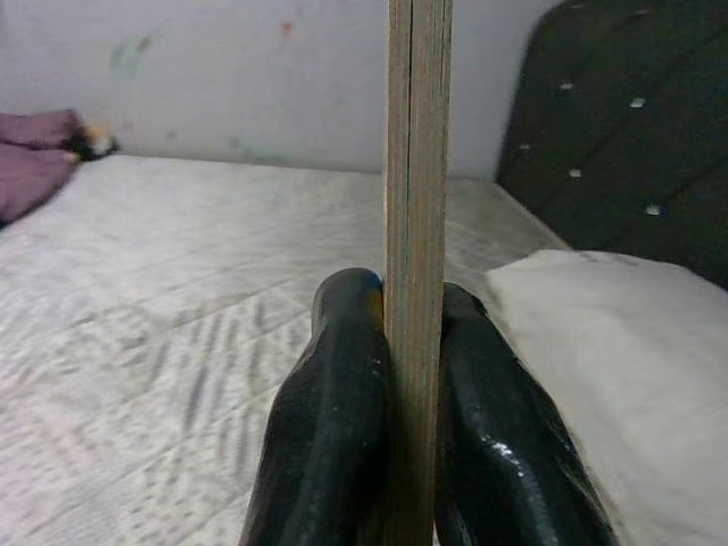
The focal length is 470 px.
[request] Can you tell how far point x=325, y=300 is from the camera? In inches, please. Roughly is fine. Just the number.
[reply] 3
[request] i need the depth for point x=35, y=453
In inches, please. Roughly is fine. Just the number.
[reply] 19
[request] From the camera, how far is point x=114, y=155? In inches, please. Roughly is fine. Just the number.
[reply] 53
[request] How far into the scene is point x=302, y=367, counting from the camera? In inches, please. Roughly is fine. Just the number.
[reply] 3
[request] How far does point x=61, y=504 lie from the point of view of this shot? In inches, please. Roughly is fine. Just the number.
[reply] 17
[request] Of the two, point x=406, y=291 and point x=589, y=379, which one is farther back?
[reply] point x=589, y=379
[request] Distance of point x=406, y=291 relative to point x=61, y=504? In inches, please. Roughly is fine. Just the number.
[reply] 21
